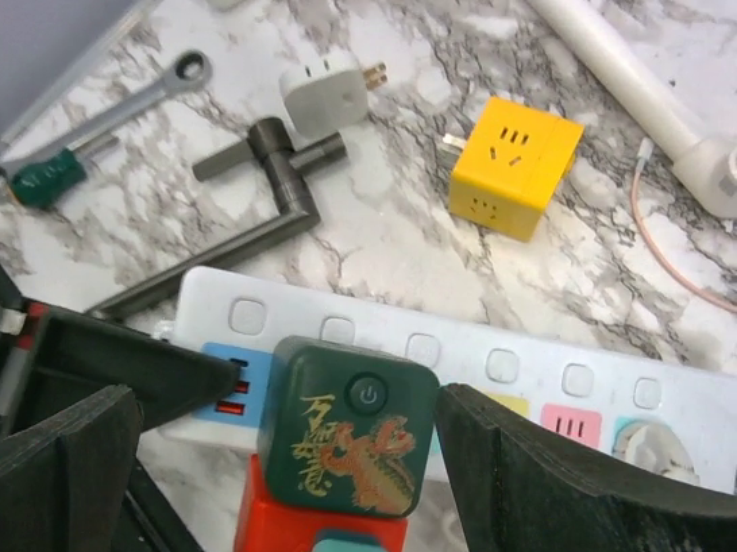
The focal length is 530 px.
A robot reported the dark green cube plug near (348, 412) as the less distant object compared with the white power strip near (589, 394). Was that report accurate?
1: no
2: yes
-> 2
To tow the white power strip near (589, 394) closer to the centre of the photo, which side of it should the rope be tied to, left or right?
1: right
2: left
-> 2
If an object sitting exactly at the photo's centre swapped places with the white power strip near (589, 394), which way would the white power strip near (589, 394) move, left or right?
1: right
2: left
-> 2
